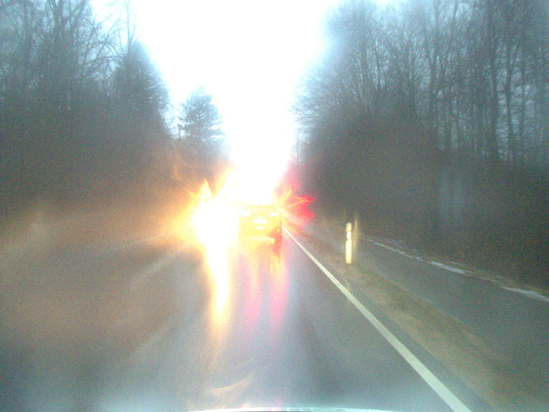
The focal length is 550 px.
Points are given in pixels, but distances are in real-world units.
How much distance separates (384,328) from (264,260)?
14025 mm

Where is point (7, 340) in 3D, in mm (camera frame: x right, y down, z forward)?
(-3020, 1447, 6252)

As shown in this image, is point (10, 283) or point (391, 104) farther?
point (391, 104)

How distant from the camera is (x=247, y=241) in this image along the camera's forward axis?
20.9 meters

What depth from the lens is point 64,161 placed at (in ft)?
123

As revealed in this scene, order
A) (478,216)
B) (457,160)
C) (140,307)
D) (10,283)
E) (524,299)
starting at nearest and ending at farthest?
(140,307), (524,299), (10,283), (478,216), (457,160)

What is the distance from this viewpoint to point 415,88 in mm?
30188

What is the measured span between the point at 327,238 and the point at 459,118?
1626cm

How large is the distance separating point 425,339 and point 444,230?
860 inches

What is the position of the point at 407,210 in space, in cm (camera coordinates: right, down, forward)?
(922, 29, 3842)

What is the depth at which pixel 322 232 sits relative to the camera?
15.2 metres

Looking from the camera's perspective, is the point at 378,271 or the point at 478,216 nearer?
the point at 378,271

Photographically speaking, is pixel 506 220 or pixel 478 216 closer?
pixel 506 220

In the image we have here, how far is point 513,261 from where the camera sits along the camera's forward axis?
783 inches

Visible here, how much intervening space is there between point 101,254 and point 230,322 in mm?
12174

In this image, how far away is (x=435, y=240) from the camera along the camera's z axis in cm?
2747

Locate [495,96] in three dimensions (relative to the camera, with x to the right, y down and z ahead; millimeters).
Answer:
(8282, -3916, 20737)

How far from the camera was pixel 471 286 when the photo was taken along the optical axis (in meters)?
11.5

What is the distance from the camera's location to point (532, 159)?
19236 mm

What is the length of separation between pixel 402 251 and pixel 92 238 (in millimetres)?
19156

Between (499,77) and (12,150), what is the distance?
21.0m

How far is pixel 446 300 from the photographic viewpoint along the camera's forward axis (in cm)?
987

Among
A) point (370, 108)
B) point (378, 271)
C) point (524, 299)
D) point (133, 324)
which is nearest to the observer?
point (133, 324)
